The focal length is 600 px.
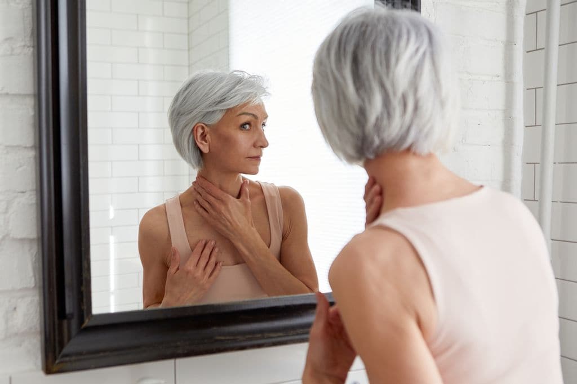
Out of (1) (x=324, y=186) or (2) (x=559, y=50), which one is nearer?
(1) (x=324, y=186)

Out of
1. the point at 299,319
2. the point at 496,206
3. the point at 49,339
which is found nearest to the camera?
the point at 496,206

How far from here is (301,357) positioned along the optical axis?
120cm

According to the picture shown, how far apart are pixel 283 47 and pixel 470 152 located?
1.83 feet

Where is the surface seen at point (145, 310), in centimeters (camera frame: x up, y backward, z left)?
(-20, -102, 24)

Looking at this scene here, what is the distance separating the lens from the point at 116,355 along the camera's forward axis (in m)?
0.98

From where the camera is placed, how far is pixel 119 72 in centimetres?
99

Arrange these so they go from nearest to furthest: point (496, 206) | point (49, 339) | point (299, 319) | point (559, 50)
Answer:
point (496, 206) < point (49, 339) < point (299, 319) < point (559, 50)

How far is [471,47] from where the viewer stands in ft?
4.71

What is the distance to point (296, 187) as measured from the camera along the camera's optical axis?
1159 mm

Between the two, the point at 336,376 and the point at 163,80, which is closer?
the point at 336,376

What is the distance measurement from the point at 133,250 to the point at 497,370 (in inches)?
24.3

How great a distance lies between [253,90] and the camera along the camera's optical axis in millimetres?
1112

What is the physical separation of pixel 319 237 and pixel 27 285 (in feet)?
1.76

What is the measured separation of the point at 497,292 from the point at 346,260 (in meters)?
0.18

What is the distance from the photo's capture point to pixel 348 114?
72 cm

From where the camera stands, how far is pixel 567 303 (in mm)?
1695

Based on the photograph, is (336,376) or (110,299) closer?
(336,376)

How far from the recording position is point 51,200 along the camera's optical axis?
943mm

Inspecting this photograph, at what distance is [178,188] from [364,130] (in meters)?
0.45

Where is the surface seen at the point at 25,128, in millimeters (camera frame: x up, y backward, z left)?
(103, -972, 430)

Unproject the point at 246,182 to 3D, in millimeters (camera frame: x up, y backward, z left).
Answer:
(19, -1117, 79)

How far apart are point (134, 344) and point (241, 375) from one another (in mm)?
239
